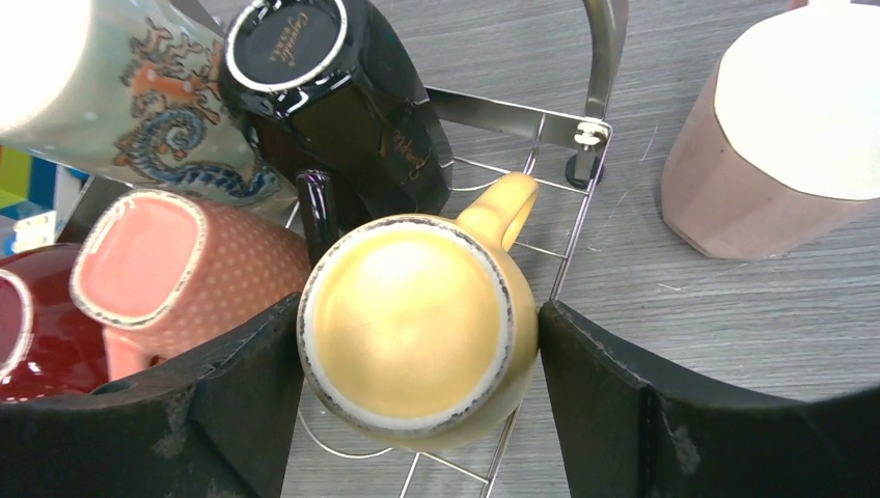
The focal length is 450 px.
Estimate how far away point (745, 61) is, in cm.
17.3
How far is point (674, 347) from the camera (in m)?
0.252
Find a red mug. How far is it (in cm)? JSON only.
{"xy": [53, 357], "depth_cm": 18.5}
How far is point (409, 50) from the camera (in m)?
0.346
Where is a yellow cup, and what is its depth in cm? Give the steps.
Position in the image: (416, 324)
Edges: (299, 311), (536, 312)
Size in pixels = √((536 - 299)² + (312 - 311)²) = 237 px
True size ≈ 6.3 cm
Depth = focal length × true size / size in pixels = 450 × 6.3 / 237 = 12.0 cm
